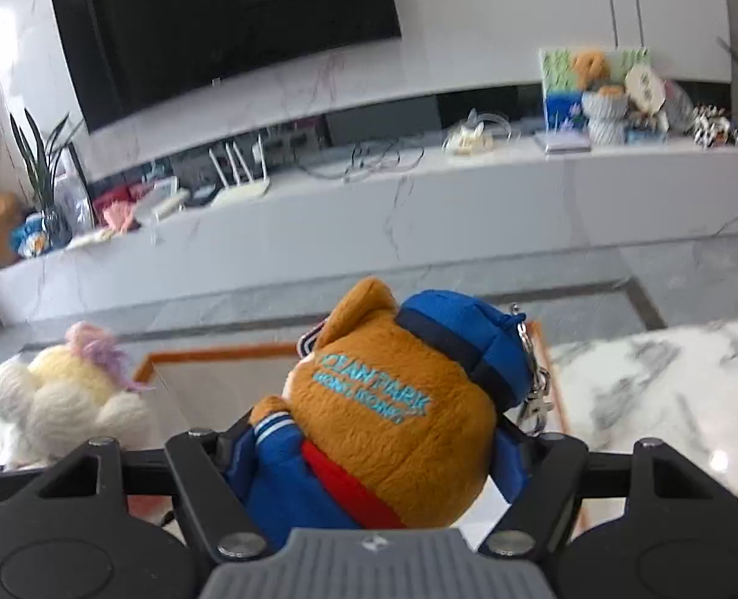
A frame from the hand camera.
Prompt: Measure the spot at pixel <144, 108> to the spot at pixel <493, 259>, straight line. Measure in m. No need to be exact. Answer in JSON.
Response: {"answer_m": 1.3}

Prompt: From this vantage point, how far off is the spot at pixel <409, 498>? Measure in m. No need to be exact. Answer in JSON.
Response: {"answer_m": 0.1}

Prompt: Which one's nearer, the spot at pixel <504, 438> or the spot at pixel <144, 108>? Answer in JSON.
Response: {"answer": "spot at pixel <504, 438>"}

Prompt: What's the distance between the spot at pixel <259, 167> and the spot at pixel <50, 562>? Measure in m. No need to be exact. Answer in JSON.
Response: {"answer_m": 1.6}

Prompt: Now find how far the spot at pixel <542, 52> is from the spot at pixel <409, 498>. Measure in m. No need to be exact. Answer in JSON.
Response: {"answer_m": 1.5}

